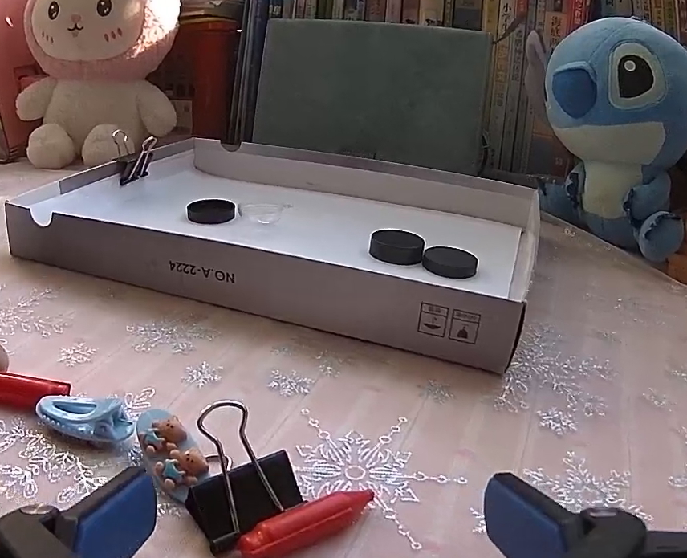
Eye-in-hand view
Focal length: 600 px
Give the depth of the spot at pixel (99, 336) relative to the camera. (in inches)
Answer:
10.3 inches
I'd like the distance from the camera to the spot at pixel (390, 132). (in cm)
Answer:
52.6 centimeters
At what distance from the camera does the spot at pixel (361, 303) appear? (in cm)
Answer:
26.5 centimeters
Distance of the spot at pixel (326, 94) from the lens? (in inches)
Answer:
21.2 inches
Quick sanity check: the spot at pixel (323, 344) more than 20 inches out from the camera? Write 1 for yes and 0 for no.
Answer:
0
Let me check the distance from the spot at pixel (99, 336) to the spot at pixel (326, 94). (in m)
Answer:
0.354 meters
